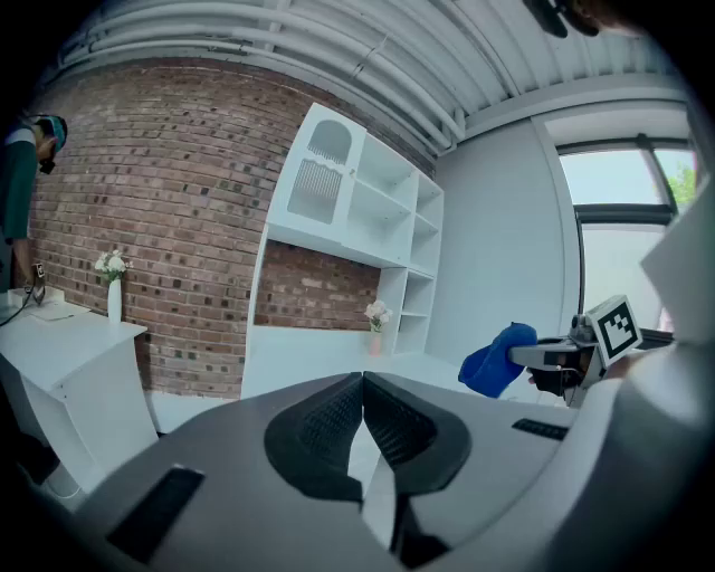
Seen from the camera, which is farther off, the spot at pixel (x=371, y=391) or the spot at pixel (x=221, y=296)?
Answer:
The spot at pixel (x=221, y=296).
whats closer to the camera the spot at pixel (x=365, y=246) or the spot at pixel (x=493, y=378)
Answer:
The spot at pixel (x=493, y=378).
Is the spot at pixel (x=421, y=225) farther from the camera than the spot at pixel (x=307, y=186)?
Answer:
Yes.
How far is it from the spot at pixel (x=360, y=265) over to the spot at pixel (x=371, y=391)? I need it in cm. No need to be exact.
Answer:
About 103 cm.
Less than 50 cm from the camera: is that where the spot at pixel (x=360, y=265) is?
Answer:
No.
